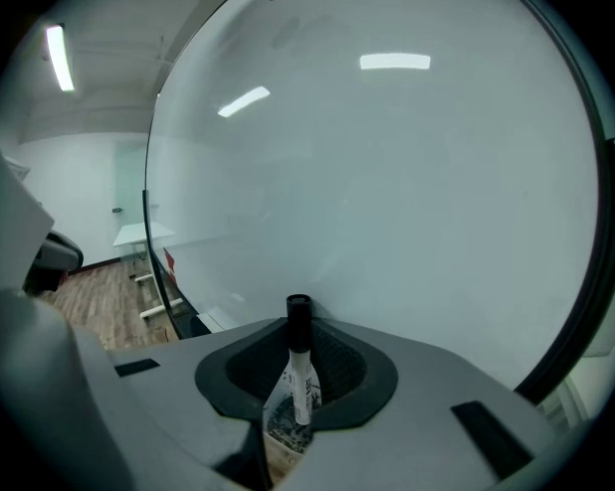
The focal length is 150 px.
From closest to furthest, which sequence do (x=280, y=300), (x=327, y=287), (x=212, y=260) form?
(x=327, y=287), (x=280, y=300), (x=212, y=260)

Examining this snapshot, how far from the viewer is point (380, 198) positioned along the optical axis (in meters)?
0.067

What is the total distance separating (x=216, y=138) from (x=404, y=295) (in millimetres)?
212

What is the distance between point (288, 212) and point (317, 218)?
22mm

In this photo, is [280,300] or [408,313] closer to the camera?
[408,313]

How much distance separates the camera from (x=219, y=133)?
121 millimetres

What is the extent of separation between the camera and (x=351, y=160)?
6.9 centimetres

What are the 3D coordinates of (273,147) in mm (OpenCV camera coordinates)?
(-24, -68, 92)

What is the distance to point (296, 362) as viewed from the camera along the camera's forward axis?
0.105 metres

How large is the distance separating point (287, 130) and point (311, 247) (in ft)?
0.259

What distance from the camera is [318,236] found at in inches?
3.44

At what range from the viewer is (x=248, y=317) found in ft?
0.484

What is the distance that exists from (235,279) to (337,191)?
13.1 centimetres

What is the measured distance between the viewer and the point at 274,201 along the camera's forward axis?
100 millimetres

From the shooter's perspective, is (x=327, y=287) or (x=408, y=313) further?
(x=327, y=287)

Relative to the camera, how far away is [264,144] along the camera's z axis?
9.5 centimetres

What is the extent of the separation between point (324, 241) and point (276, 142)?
75 millimetres

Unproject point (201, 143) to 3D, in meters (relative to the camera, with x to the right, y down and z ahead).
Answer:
(-0.134, -0.129, 0.144)

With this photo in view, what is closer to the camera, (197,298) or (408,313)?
(408,313)

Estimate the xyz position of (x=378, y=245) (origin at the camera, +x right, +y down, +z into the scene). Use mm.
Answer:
(36, 0, 71)

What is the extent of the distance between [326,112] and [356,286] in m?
0.102

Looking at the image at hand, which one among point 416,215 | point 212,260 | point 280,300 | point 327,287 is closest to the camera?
point 416,215

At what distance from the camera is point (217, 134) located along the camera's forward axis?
12.4cm
